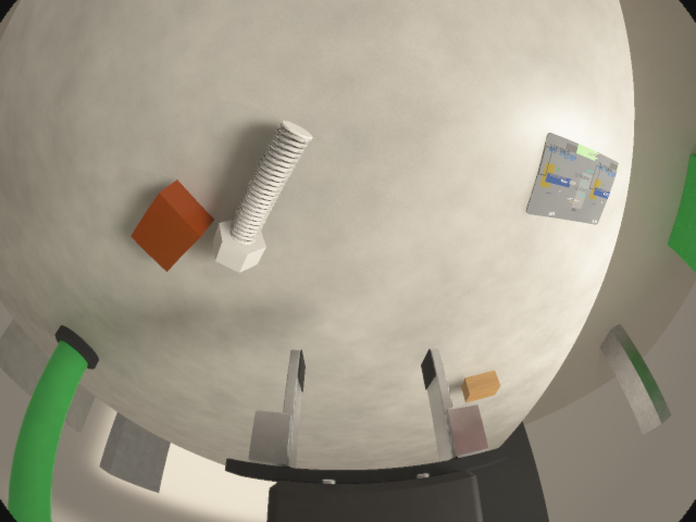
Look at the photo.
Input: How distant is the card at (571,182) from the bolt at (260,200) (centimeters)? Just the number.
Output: 18.7
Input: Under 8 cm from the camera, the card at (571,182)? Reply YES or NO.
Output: NO
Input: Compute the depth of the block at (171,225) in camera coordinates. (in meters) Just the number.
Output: 0.118
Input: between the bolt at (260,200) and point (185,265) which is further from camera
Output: point (185,265)
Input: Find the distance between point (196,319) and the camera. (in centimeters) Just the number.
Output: 19.1
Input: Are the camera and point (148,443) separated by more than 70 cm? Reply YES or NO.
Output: YES
